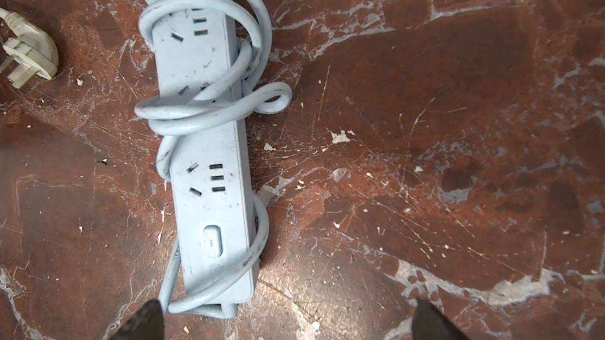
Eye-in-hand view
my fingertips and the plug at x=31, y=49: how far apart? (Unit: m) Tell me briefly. Close to 0.279 metres.
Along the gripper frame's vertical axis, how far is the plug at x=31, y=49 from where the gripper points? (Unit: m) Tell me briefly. Move the gripper 0.046 metres up.
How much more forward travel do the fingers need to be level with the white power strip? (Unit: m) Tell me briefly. Around 0.111 metres forward.
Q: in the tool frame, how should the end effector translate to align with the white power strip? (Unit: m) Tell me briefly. The offset is 0.056 metres left and 0.065 metres up.
